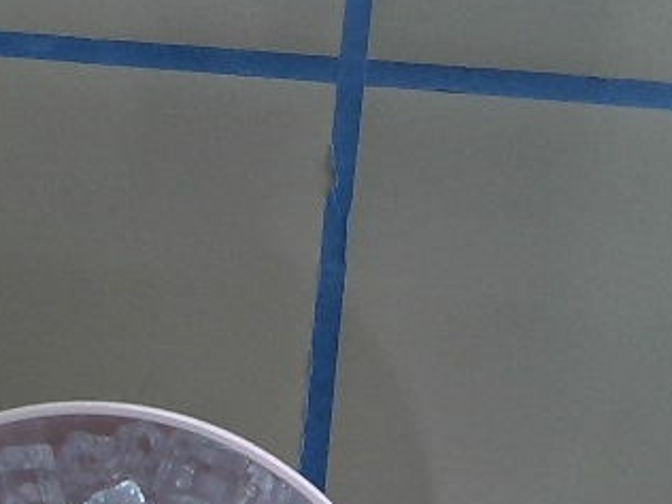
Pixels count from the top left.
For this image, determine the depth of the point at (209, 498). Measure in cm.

31.1

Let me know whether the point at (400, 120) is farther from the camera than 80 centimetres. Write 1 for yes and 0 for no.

0

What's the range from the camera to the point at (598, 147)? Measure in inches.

14.8

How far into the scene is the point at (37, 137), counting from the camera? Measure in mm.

372

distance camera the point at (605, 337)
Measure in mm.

376

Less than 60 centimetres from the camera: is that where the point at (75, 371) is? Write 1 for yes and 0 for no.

1

